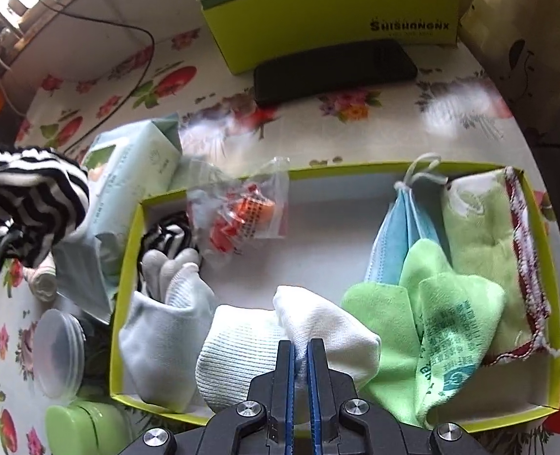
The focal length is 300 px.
distance from camera to point (x=367, y=263)?
Answer: 18.2 centimeters
Estimate depth: point (x=283, y=95).
Answer: 27.1 centimeters
How far is point (x=465, y=294) from me, looking through this camera?
Answer: 11.2 centimeters
Say the depth of point (x=417, y=132).
Answer: 22.0 centimeters
How far does point (x=337, y=292) lie from the point of view of this shot?
Answer: 17.9 centimeters
Estimate how far from the lens point (x=397, y=426) is.
Answer: 6.2 centimeters
distance point (x=465, y=294) and point (x=337, y=292)
Answer: 8.3 centimeters
Point (x=294, y=186) is how far from the camera?
Answer: 20.2 centimeters
